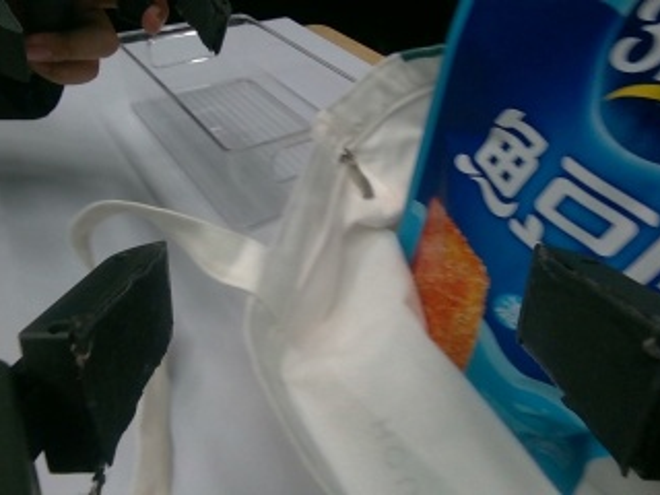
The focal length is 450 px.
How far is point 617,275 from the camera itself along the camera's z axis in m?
0.083

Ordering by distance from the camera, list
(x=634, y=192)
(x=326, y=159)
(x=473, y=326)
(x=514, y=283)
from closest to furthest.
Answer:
(x=634, y=192), (x=514, y=283), (x=473, y=326), (x=326, y=159)

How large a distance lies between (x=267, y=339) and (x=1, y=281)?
0.234 meters

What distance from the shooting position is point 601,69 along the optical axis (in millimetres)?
162

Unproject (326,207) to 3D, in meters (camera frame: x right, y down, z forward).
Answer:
(-0.002, -0.022, 0.247)

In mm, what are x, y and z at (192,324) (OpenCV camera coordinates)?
(-91, 51, 293)

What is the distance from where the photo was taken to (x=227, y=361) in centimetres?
27.5

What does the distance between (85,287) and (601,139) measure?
0.171m

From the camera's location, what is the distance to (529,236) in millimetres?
185

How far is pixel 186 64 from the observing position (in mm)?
561

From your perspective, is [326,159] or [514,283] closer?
[514,283]

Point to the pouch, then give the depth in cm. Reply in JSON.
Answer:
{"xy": [576, 155], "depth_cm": 17.1}

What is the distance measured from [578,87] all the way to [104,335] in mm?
177

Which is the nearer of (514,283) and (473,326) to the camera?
(514,283)

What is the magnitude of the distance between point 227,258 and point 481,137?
0.125 metres

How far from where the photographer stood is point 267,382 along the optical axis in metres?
0.186

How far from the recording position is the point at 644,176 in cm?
15.5

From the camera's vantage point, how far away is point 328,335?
0.232 meters
